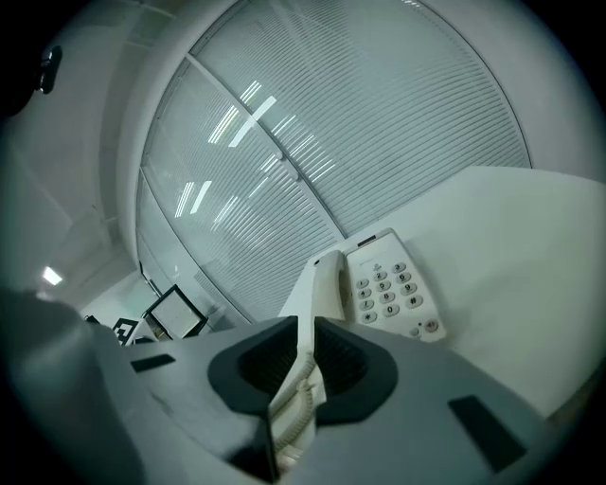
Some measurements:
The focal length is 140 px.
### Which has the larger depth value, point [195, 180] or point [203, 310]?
Point [203, 310]

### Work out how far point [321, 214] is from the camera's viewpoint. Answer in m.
About 0.574 meters

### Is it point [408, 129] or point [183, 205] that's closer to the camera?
Point [408, 129]

